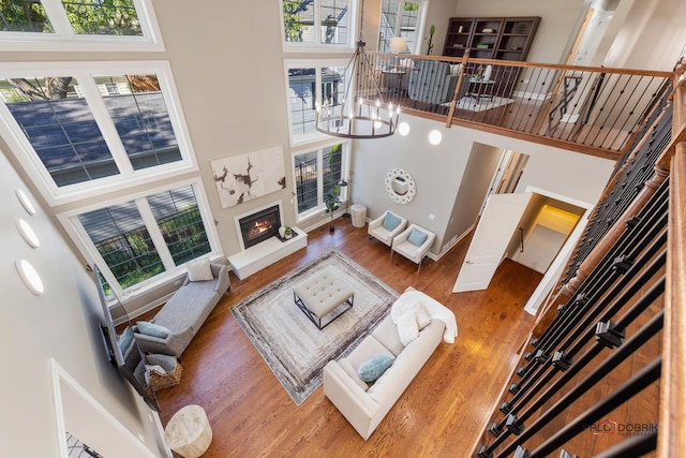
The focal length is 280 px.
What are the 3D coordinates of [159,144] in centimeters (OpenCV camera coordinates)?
(-275, -127, 424)

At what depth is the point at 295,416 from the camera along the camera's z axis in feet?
11.8

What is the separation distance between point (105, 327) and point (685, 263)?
4.26 meters

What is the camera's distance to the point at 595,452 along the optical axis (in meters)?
0.96

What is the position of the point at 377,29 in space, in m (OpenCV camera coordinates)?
(0.74, -4.24, 6.03)

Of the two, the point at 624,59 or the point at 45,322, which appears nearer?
the point at 45,322

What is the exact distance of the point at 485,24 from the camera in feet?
24.2

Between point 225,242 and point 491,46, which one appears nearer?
point 225,242

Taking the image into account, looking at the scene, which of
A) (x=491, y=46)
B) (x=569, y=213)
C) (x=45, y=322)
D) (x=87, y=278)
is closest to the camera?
(x=45, y=322)

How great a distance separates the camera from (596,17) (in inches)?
254

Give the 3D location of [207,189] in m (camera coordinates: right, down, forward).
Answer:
(-2.29, -0.67, 4.80)

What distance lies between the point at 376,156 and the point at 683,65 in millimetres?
4499

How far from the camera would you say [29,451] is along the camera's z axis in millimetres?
1137

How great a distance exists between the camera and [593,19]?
21.5 feet

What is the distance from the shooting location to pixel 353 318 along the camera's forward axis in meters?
4.92

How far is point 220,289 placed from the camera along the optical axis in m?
4.93

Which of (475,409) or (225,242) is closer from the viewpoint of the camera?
(475,409)

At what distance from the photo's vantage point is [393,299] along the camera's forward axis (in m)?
5.28

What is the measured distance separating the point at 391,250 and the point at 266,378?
3530 mm

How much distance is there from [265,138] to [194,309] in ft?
10.3

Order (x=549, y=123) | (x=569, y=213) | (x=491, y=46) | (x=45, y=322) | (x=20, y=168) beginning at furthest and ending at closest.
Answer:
(x=491, y=46) → (x=569, y=213) → (x=549, y=123) → (x=20, y=168) → (x=45, y=322)

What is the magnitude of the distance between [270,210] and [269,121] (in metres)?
1.79

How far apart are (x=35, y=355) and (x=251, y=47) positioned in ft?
14.6
